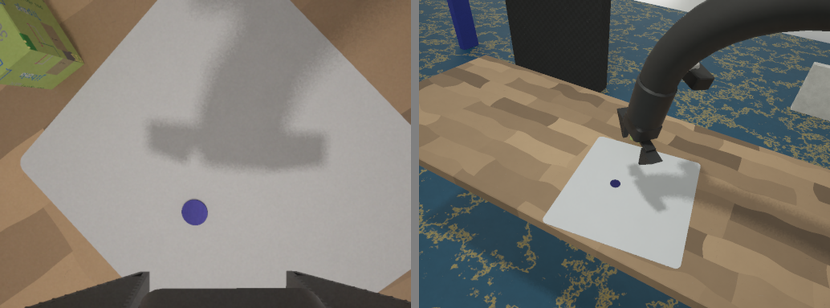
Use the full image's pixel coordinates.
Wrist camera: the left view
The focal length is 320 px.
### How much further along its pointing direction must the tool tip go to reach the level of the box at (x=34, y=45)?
8.5 centimeters.

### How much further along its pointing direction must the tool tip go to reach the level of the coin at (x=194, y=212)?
13.0 centimeters.

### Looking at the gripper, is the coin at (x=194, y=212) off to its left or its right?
Left.

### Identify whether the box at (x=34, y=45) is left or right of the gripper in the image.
Left.

